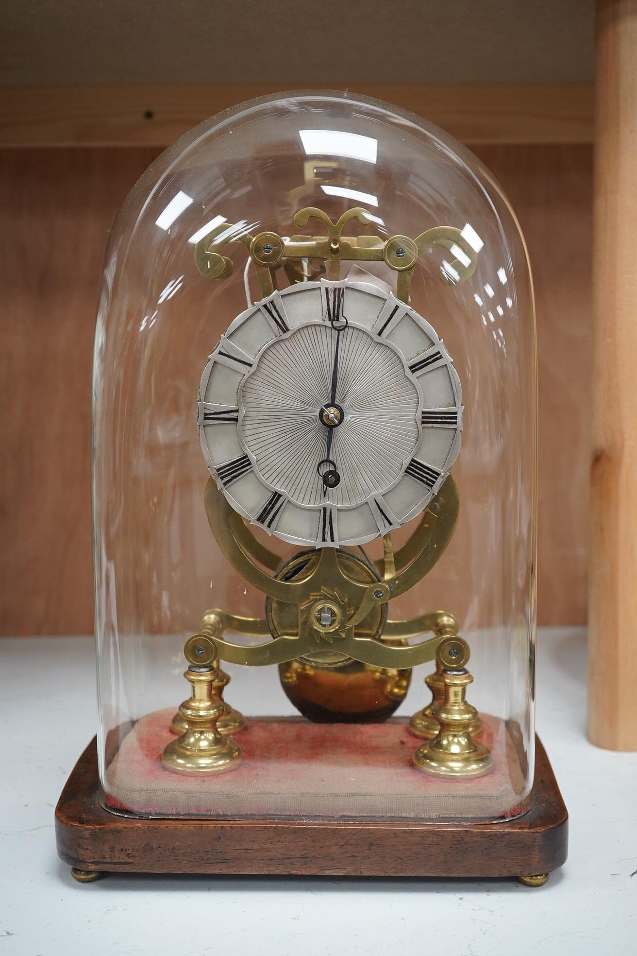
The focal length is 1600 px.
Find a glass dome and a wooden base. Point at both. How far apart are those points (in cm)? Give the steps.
Glass dome: pixel (316, 476), depth ~ 85.4 cm
Wooden base: pixel (308, 841), depth ~ 81.8 cm
Difference across the image ~ 18.7 cm
Depth difference = 85.4 - 81.8 = 3.6 cm
Total distance = sqrt(difference across the image**2 + depth difference**2) = sqrt(18.7**2 + 3.6**2) = 19.0 cm
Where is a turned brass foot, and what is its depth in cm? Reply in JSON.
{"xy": [454, 721], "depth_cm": 86.6}
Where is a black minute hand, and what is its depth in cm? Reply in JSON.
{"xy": [338, 329], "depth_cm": 84.5}
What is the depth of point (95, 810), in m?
0.841
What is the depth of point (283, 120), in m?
0.875
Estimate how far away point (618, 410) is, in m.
1.055
